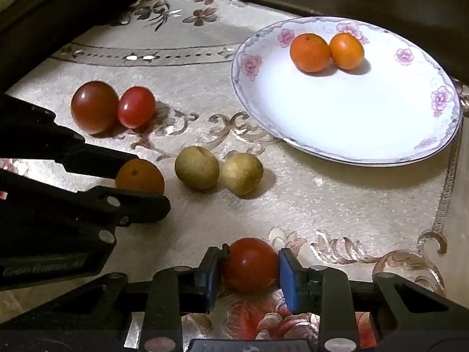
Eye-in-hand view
- the brown-green round fruit at pixel (x=196, y=166) width across: 2.9 cm.
- farther object (the red tomato at pixel (x=136, y=108) | the brown-green round fruit at pixel (x=196, y=166)): The red tomato.
